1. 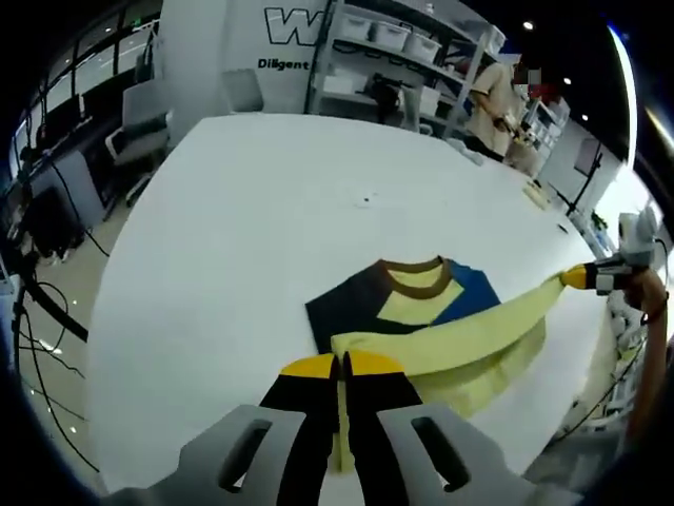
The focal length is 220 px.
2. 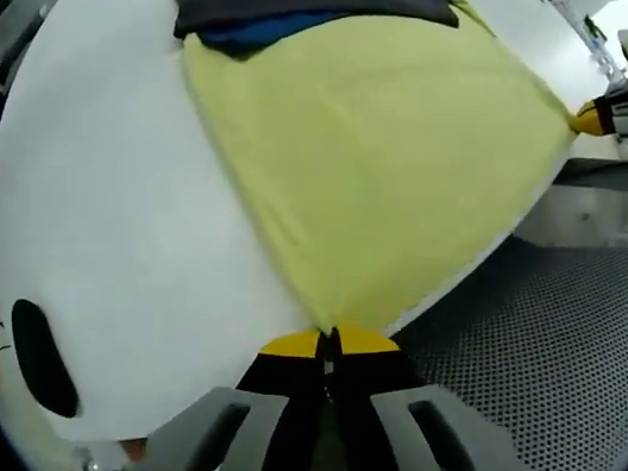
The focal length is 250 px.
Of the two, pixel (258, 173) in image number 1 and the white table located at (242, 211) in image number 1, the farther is pixel (258, 173) in image number 1.
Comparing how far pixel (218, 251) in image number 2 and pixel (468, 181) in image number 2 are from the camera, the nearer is pixel (218, 251) in image number 2.
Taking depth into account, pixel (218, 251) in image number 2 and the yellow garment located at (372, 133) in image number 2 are 114 mm apart.
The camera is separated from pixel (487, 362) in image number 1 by 210 mm.
